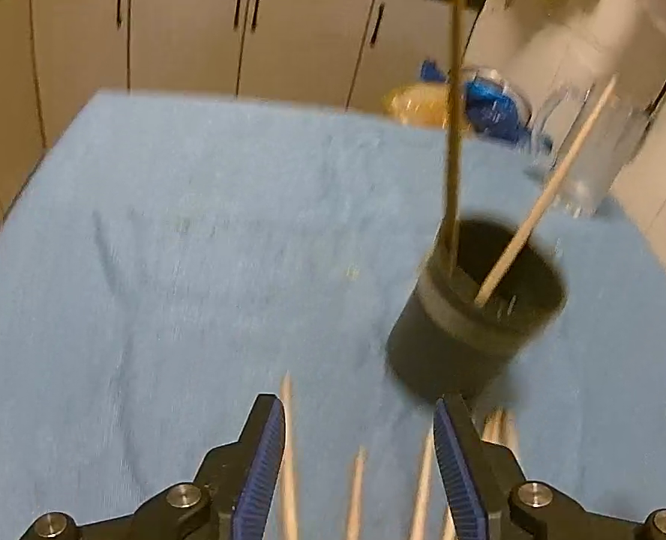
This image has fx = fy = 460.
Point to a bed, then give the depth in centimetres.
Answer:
No bed in view
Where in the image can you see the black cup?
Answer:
x=477, y=329
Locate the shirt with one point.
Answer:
Can't see any shirt
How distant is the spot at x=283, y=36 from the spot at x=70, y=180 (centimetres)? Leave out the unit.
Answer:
111.0
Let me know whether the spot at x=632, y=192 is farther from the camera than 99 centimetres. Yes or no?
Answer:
No
